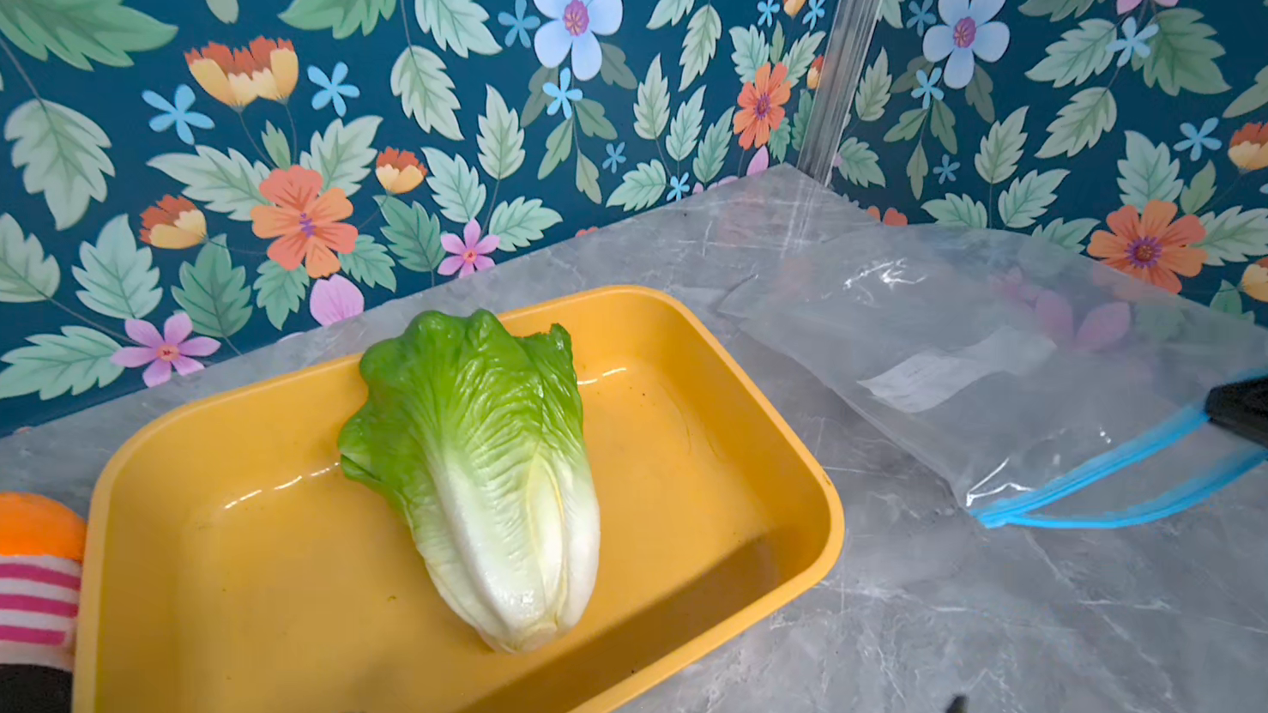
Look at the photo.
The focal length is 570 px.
What size is the cabbage along its longest edge?
=> It's about 17.4 centimeters long.
How far should the jaws open to grab the cabbage?
=> Somewhere near 11.0 centimeters.
